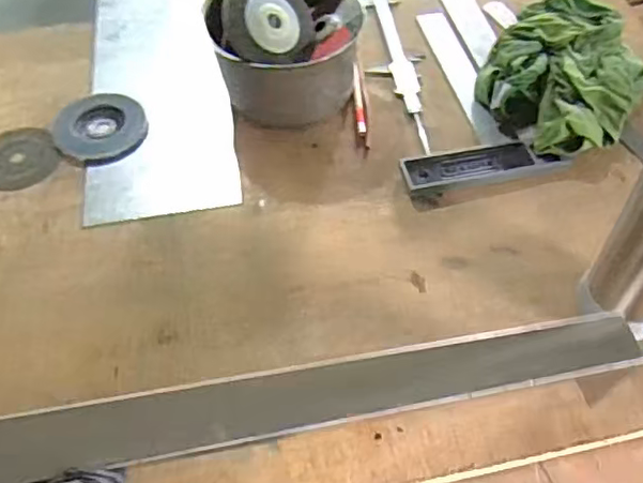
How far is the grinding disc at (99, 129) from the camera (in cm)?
69.5
